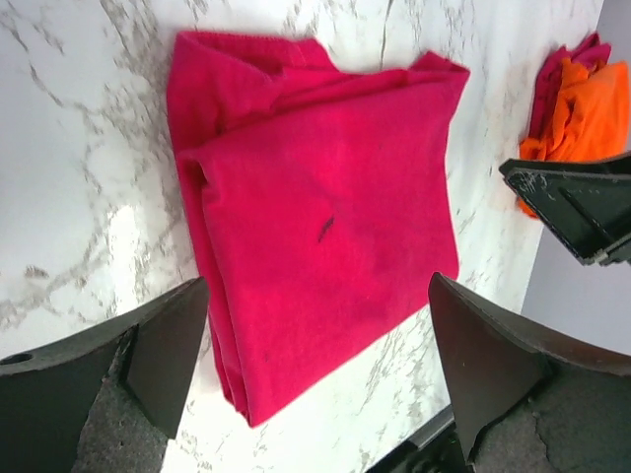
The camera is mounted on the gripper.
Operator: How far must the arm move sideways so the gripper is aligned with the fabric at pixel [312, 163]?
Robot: left: 3mm
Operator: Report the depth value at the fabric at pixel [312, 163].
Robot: 227mm
